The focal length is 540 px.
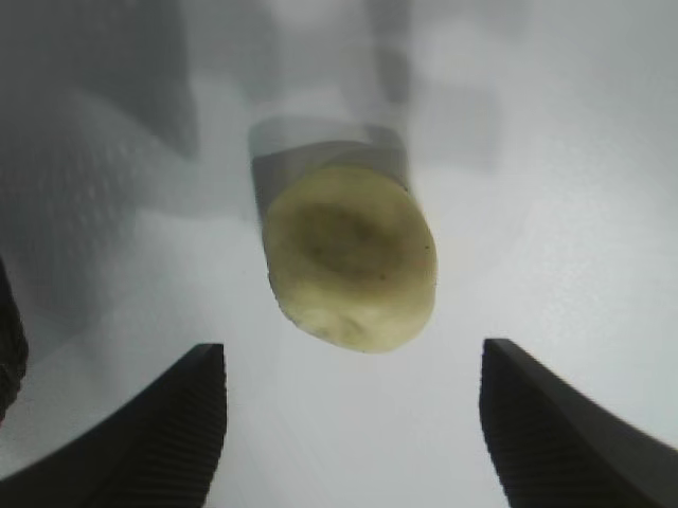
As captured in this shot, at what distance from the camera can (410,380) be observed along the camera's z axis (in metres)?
0.21

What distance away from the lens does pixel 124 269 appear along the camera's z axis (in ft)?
0.67

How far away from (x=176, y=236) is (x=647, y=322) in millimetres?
169

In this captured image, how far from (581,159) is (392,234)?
67 mm

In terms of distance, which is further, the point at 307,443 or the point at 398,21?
the point at 307,443

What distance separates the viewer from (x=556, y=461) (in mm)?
85

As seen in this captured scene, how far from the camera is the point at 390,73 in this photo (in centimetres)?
16.7

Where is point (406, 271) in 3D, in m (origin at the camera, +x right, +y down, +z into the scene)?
(0.018, 0.008, 0.150)

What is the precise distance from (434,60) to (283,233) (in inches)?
2.73

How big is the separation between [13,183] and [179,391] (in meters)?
0.14

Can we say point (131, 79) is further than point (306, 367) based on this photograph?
No

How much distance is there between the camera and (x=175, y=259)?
20.1 cm

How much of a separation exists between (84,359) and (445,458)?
0.502 feet

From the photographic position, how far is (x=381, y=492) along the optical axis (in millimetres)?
236

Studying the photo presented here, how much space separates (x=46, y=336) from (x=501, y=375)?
0.19m

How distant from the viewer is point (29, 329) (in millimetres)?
219

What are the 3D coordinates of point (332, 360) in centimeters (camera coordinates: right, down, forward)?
(-0.4, 4.6, 21.2)

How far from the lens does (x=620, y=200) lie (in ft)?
0.57

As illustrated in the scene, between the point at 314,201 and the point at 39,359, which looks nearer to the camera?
the point at 314,201

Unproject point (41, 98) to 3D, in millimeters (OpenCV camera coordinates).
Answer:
(-101, -48, 183)

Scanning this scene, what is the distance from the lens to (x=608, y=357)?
0.647 feet
